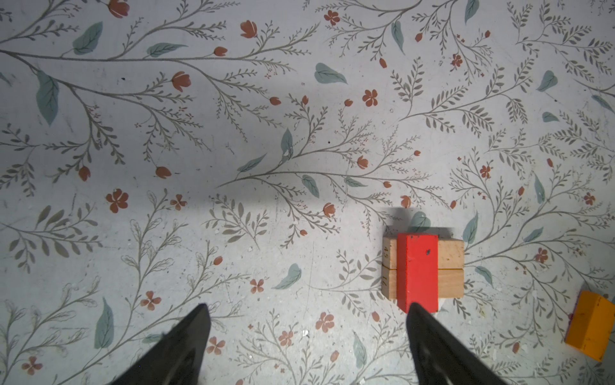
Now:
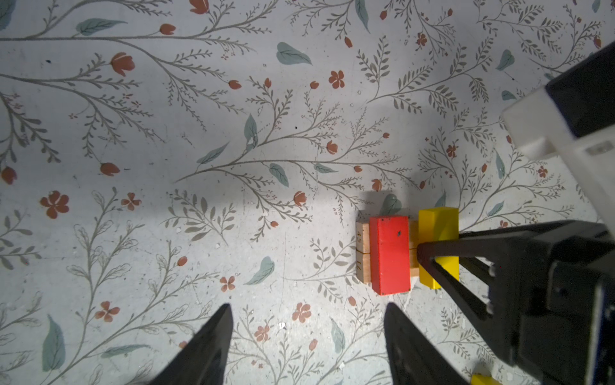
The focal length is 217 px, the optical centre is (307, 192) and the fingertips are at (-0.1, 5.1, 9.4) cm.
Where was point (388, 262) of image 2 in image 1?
[415, 280]
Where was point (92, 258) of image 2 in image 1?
[142, 250]
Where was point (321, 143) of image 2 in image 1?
[352, 158]
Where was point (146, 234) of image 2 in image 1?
[188, 233]
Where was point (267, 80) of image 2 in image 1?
[305, 97]
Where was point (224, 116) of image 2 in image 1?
[264, 130]
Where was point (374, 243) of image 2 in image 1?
[402, 259]
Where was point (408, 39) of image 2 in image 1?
[443, 60]
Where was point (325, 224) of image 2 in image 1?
[352, 236]
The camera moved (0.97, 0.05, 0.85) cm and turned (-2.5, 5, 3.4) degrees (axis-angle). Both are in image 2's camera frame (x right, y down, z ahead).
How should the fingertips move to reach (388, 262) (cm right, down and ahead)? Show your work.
Same point in image 1: (415, 280)
Lens distortion: small
Without the rotation = (415, 280) rotated by (2.5, -5, -3.4) degrees = (395, 260)
Disparity in x = 395 − 388 = 7 px, too small to triangulate
Depth ≈ 17.9 cm
Right of the camera ≈ 6.6 cm
Down from the camera ≈ 5.4 cm
Offset = (right, down, depth) − fingertips = (6.6, 5.4, 17.9) − (-0.1, 5.1, 9.4) = (6.7, 0.3, 8.5) cm
Between the fingers? no
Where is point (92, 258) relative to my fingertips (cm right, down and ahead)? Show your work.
Same point in image 1: (142, 250)
Lens distortion: small
Without the rotation = (142, 250) rotated by (2.5, -5, -3.4) degrees = (116, 255)
Disparity in x = 116 − 92 = 24 px
Pixels from centre = 116 − 307 = -191 px
Depth = (focal length × move right − pixels from centre × move ahead) / disparity = (217 × 0.97 − (-191) × 0.85) / 24 = (210.49 − (-162.35)) / 24 = 372.84 / 24 = 15.5 cm
Right of the camera ≈ -15.5 cm
Down from the camera ≈ 4.4 cm
Offset = (right, down, depth) − fingertips = (-15.5, 4.4, 15.5) − (-0.1, 5.1, 9.4) = (-15.4, -0.7, 6.1) cm
Between the fingers? no
